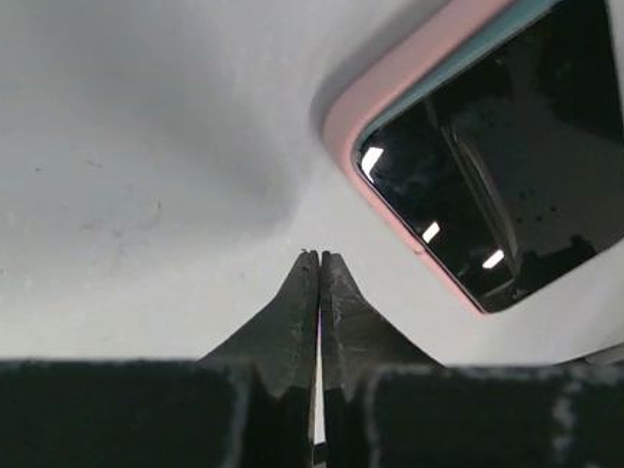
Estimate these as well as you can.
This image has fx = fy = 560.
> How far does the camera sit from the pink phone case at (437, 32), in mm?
123 millimetres
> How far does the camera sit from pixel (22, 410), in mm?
32 millimetres
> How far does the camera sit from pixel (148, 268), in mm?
141 millimetres
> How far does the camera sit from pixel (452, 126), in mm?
131 millimetres
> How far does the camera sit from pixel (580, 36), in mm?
126 millimetres
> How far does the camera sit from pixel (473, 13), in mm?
120 millimetres
